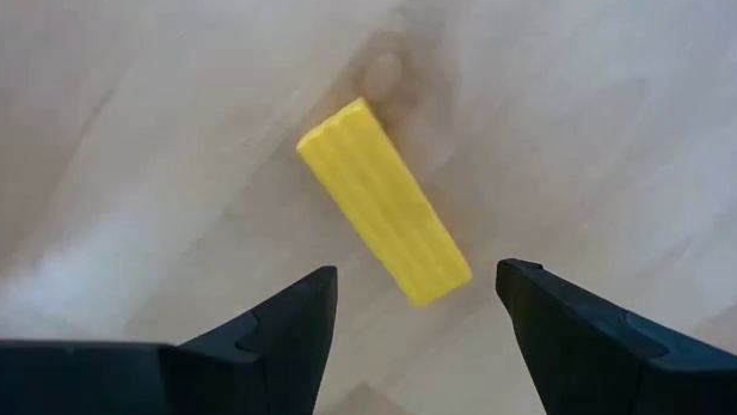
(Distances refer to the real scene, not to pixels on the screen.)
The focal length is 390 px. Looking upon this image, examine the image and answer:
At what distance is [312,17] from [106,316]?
0.14m

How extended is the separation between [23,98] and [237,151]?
6.4 centimetres

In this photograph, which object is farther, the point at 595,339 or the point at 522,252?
the point at 522,252

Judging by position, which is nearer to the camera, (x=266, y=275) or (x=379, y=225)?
(x=379, y=225)

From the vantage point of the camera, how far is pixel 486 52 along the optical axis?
12.0cm

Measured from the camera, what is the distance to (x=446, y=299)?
161mm

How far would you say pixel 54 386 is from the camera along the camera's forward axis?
0.04 m

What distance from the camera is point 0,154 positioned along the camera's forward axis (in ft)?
0.41

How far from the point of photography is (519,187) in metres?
0.14

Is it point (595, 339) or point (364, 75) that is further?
point (364, 75)

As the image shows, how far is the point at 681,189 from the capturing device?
14.5 centimetres

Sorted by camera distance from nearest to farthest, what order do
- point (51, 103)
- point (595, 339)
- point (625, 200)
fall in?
point (595, 339)
point (51, 103)
point (625, 200)

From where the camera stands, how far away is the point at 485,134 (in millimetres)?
131

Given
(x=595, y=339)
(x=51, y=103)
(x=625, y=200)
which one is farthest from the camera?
(x=625, y=200)

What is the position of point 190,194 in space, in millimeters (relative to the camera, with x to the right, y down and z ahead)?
(-62, -5, 134)

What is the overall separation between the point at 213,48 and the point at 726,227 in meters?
0.20

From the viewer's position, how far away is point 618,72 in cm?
12.5

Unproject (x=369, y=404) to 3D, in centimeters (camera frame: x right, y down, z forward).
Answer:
(0.1, 9.5, 18.5)

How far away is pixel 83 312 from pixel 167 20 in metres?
0.12

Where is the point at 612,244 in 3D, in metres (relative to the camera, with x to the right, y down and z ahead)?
(0.098, 0.015, 0.154)

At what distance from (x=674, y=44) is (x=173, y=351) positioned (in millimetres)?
159

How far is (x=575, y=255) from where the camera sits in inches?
6.11
